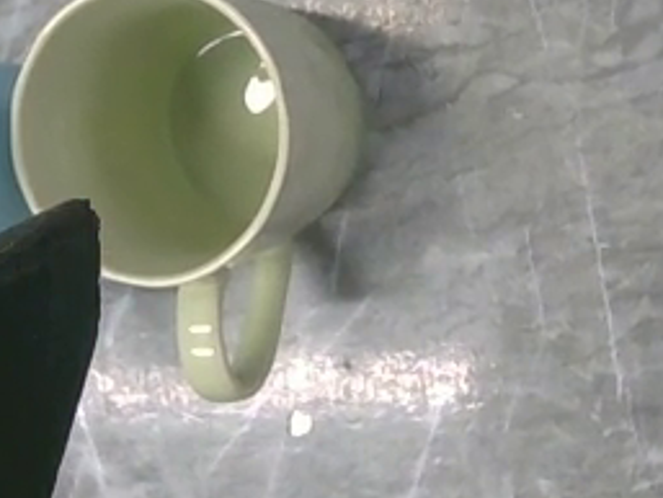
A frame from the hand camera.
From the look of it, the spot at (310, 166) is 298mm from the camera.
From the look of it, the spot at (530, 70) is 339mm from the camera.
From the look of it, the spot at (192, 181) is 378mm from the camera.
From the look of it, the spot at (279, 83) is 274mm from the camera.
